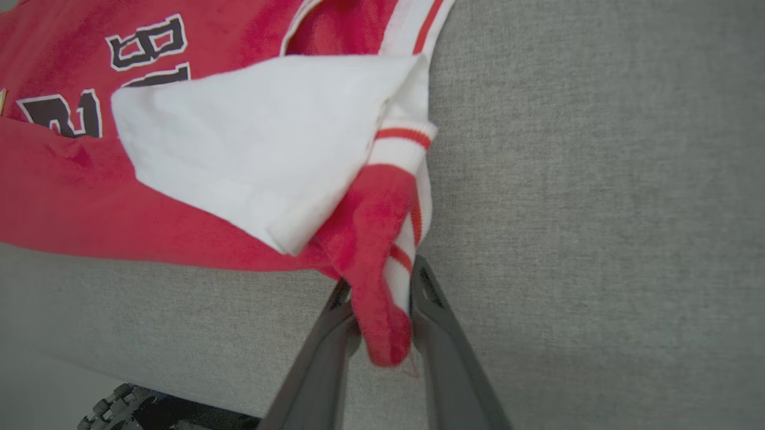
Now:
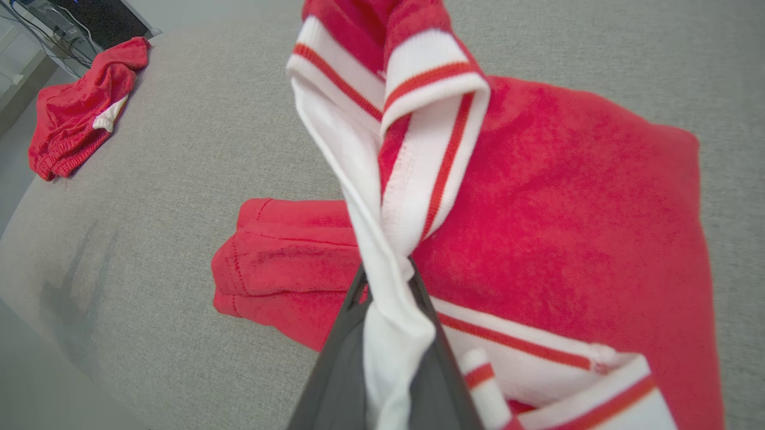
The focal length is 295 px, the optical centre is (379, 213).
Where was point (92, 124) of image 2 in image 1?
out of view
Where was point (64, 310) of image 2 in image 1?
out of view
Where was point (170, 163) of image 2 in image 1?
out of view
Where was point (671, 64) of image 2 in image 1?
out of view
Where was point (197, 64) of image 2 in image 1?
out of view
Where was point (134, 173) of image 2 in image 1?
out of view
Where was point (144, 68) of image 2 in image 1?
out of view
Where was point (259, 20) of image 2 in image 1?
out of view
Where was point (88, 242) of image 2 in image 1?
out of view
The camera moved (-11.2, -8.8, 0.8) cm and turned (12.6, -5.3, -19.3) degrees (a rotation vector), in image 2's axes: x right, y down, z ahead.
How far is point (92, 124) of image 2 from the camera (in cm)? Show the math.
Match in image 1: out of view, so can't triangulate
Depth ≈ 34.7 cm
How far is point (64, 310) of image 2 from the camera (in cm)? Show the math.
Match in image 1: out of view, so can't triangulate
Depth ≈ 25.7 cm
